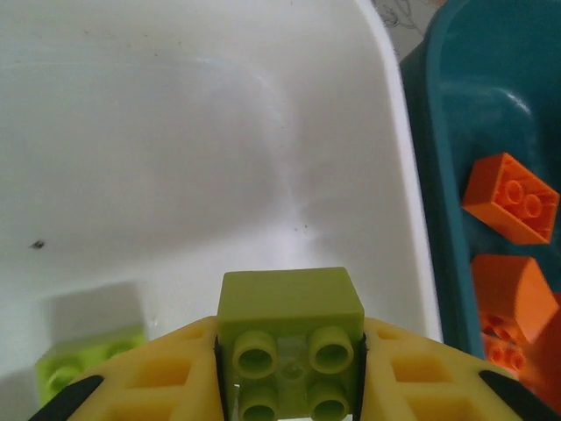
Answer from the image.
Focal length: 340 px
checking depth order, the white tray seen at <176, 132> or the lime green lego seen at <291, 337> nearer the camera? The lime green lego
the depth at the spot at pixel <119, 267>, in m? 0.130 m
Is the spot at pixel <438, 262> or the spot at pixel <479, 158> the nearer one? The spot at pixel <438, 262>
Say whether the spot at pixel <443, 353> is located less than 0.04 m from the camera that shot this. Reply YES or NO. NO
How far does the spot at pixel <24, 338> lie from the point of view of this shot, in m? 0.116 m
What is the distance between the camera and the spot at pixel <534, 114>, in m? 0.211 m
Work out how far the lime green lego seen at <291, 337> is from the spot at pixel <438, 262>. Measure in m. 0.064 m
